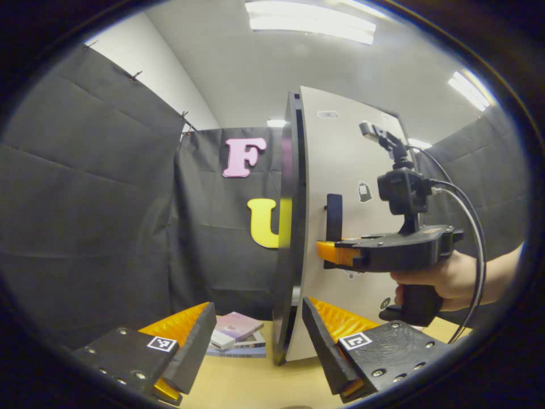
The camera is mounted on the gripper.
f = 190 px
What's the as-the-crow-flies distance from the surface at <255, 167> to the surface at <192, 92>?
1987 millimeters

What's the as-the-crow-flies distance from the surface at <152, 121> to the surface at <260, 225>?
1116 millimeters

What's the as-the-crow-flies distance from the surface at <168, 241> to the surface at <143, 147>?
717 millimeters

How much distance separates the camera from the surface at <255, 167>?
1343 millimeters

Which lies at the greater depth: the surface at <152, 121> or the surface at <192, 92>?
the surface at <192, 92>

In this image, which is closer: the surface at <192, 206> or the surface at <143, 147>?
the surface at <143, 147>

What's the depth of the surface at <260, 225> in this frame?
1209 millimeters

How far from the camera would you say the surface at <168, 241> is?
1045 millimeters

